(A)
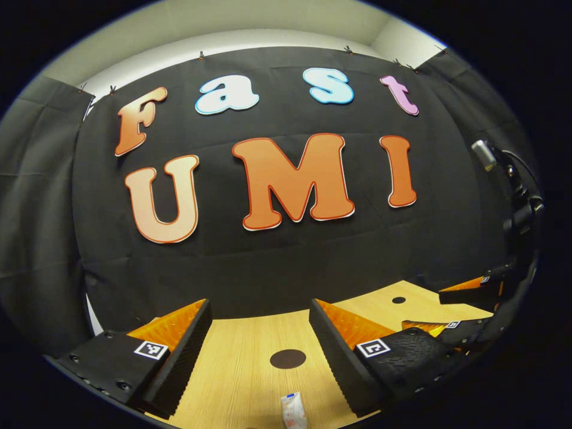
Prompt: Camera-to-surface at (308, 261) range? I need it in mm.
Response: 638 millimeters from the camera.

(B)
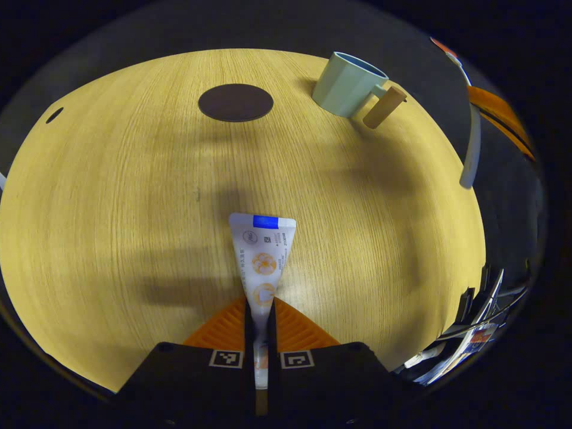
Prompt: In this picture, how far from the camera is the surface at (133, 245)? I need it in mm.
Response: The surface at (133, 245) sits about 135 millimeters away.

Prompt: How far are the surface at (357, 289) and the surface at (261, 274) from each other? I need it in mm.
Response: Somewhere around 121 millimeters.

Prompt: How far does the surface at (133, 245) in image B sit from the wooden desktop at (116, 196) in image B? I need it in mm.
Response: About 65 millimeters.

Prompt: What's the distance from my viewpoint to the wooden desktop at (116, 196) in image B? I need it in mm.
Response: I'd say 139 millimeters.

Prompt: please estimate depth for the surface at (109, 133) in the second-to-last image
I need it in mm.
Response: That's 517 millimeters.

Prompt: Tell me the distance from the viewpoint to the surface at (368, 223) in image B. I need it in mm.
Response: Maybe 202 millimeters.

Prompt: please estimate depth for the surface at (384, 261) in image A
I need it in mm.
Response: That's 677 millimeters.

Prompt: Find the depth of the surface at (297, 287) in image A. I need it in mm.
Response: 636 millimeters.

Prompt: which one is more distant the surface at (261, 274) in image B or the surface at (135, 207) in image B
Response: The surface at (135, 207) in image B sits farther back.

